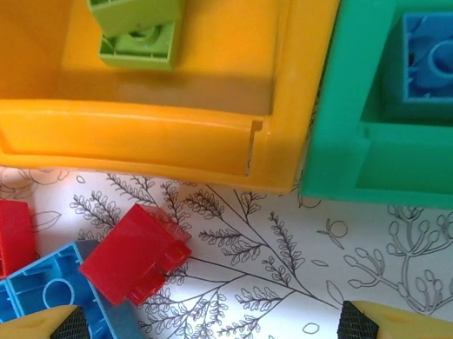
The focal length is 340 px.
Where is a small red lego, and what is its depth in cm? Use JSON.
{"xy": [133, 254], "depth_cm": 11.8}
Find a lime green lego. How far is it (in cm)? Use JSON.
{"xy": [138, 17], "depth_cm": 12.7}
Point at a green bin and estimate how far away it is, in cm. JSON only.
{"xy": [337, 112], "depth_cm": 8.8}
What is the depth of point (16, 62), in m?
0.133
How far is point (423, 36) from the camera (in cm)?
12.2
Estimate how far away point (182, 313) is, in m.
0.144
